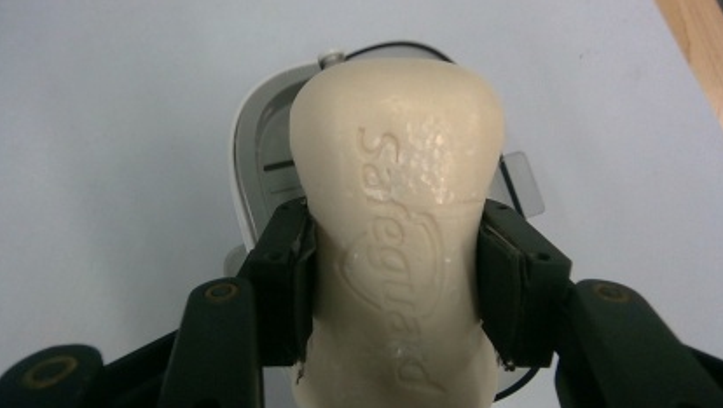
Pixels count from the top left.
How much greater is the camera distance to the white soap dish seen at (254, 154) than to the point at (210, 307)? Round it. The front-to-back separation from the point at (210, 307) back to the white soap dish seen at (254, 154) is 5 cm.
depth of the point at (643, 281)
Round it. The z-distance from the camera to the point at (643, 281) is 18 cm.
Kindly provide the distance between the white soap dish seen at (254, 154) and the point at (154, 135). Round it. The distance of the white soap dish seen at (254, 154) from the point at (154, 135) is about 9 cm.
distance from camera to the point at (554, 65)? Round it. From the lens, the point at (554, 65) is about 19 cm away.
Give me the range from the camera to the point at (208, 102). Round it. The estimated depth of the point at (208, 102) from the camera is 17 cm.
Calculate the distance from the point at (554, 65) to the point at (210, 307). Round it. The direct distance between the point at (554, 65) and the point at (210, 307) works out to 19 cm.
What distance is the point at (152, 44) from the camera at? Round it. The camera sees the point at (152, 44) at a depth of 17 cm.
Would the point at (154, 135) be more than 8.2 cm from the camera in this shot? Yes.
